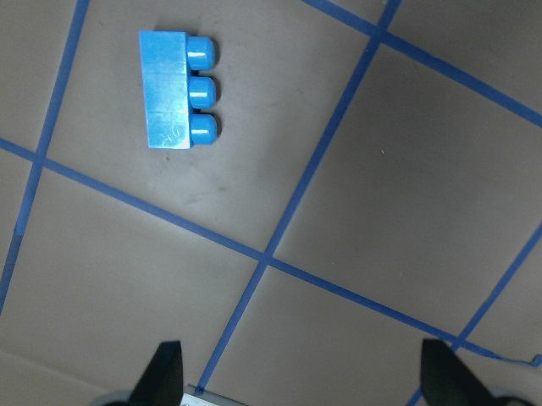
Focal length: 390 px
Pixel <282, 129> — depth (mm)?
369 millimetres
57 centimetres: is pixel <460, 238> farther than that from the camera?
no
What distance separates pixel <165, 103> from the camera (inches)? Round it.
13 inches
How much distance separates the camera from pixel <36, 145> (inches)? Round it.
15 inches
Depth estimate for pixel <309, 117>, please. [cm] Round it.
36 centimetres
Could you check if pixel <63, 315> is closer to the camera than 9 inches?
no
